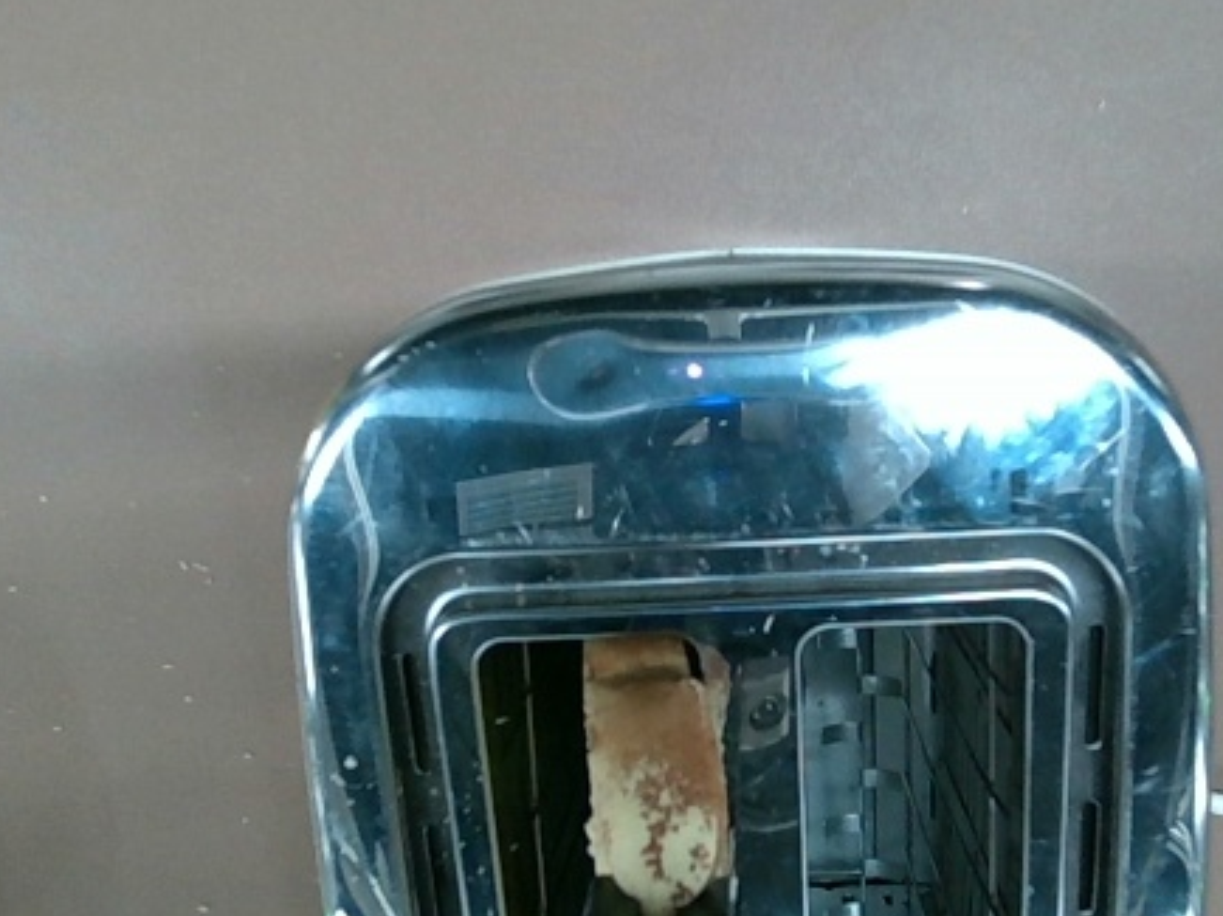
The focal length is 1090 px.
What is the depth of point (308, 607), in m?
0.174
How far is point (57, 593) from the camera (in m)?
0.361
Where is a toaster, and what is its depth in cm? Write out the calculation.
Pixel: (894, 480)
Endpoints: (301, 659), (1207, 707)
Size in the image = √((1207 - 301)² + (707 - 659)²) = 907 px
Real size ≈ 14.7 cm
Depth = focal length × real size / size in the image = 1090 × 14.7 / 907 = 17.7 cm
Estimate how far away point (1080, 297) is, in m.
0.330
